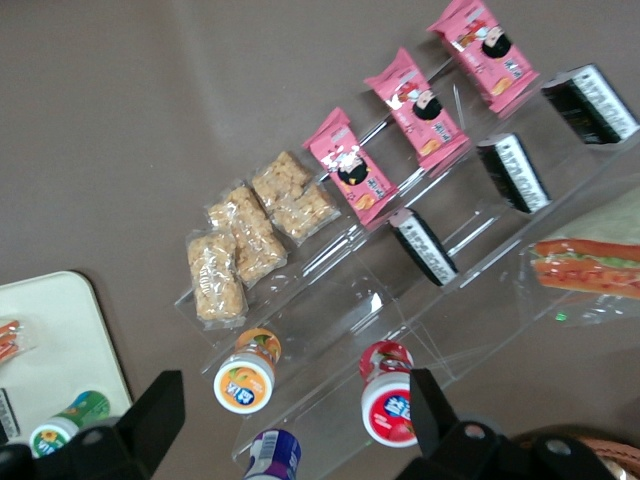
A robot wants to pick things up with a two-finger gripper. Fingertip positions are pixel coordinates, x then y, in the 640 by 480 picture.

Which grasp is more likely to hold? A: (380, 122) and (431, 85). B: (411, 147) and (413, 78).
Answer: A

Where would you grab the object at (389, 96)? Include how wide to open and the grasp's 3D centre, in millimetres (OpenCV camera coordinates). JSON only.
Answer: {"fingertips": [[387, 141], [443, 95]], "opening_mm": 81, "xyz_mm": [104, -140, 442]}

